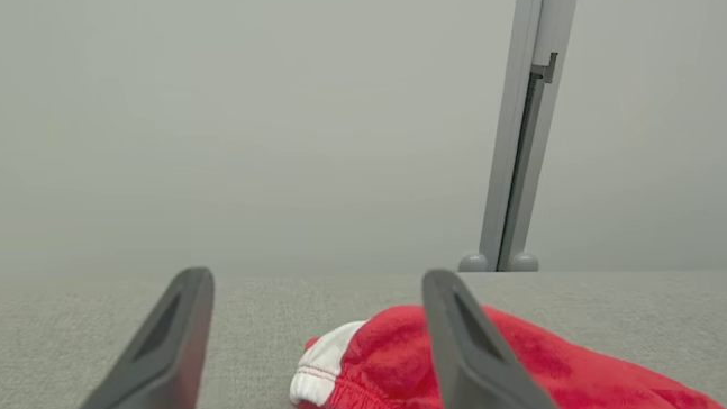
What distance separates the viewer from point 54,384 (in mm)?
296

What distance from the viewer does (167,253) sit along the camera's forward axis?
0.73 meters

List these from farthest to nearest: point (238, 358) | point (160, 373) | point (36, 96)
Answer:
point (36, 96) > point (238, 358) > point (160, 373)

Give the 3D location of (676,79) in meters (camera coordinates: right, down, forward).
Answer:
(0.380, -0.152, 0.696)

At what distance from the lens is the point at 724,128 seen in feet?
2.38

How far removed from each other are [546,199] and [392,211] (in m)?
0.20

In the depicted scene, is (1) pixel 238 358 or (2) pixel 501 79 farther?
(2) pixel 501 79

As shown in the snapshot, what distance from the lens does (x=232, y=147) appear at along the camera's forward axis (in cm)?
68.1

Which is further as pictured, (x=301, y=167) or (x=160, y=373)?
(x=301, y=167)

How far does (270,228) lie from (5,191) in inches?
13.41

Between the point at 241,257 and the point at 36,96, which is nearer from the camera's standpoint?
the point at 36,96

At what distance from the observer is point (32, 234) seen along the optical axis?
0.70 metres

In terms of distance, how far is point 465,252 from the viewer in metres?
0.76

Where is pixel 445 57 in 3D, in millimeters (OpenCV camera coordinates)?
(95, -171, 662)

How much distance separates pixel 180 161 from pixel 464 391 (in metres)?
0.66

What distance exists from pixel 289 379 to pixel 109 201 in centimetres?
49.6

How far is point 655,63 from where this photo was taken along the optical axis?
2.256 ft

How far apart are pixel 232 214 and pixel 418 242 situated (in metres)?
0.25

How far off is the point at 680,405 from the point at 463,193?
50.9 centimetres

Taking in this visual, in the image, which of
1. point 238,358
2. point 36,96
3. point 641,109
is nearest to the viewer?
point 238,358

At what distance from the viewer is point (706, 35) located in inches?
26.72

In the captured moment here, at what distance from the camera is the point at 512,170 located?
73.4cm

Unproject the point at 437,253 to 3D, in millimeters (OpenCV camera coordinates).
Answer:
(102, 66, 758)
